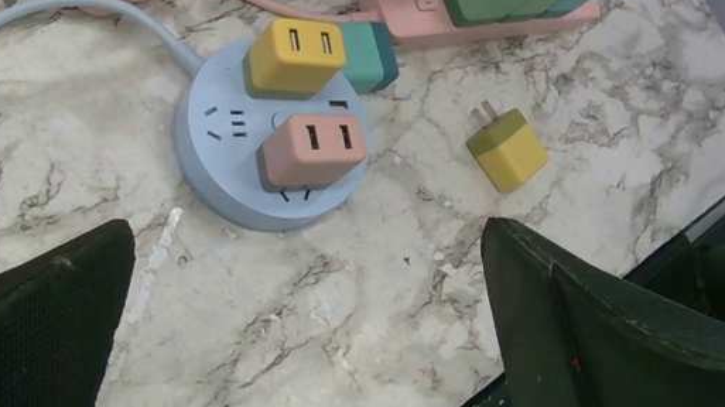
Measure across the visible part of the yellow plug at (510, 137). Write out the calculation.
True size ≈ 4.4 cm
Endpoints: (478, 162), (528, 124)
Size in pixels = √((528 - 478)² + (162 - 124)²) = 63 px
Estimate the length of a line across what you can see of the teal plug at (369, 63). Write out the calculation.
True size ≈ 4.5 cm
Endpoints: (367, 23), (371, 92)
Size in pixels = √((371 - 367)² + (92 - 23)²) = 69 px
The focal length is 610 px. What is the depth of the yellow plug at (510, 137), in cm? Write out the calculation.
Depth = focal length × true size / size in pixels = 610 × 4.4 / 63 = 42.6 cm
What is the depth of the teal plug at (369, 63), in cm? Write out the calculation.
Depth = focal length × true size / size in pixels = 610 × 4.5 / 69 = 39.8 cm
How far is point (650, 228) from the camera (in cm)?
50.3
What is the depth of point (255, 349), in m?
0.321
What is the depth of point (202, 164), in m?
0.311
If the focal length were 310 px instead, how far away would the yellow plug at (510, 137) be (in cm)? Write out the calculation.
Depth = focal length × true size / size in pixels = 310 × 4.4 / 63 = 21.7 cm
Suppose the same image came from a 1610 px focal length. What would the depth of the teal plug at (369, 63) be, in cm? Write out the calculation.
Depth = focal length × true size / size in pixels = 1610 × 4.5 / 69 = 105.0 cm
